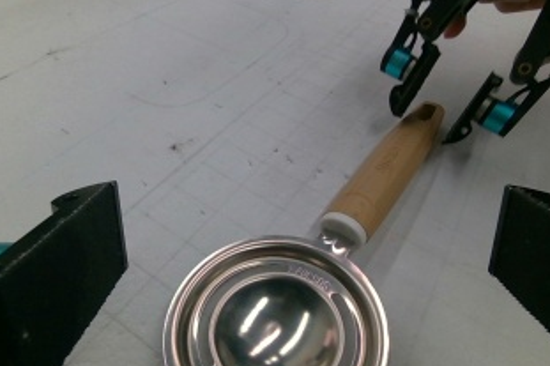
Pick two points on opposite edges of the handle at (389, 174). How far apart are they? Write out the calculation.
True size ≈ 2.2 cm
Edges: (367, 157), (406, 187)
Size in the image = sqrt((406 - 367)^2 + (187 - 157)^2) = 49 px
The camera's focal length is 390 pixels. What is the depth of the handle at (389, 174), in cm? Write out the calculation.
Depth = focal length * true size / size in the image = 390 * 2.2 / 49 = 17.5 cm
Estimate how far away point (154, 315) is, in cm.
13.8
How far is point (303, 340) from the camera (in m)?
0.135
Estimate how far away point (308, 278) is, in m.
0.145
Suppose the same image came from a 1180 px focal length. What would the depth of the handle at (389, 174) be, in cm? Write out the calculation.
Depth = focal length * true size / size in the image = 1180 * 2.2 / 49 = 53.0 cm
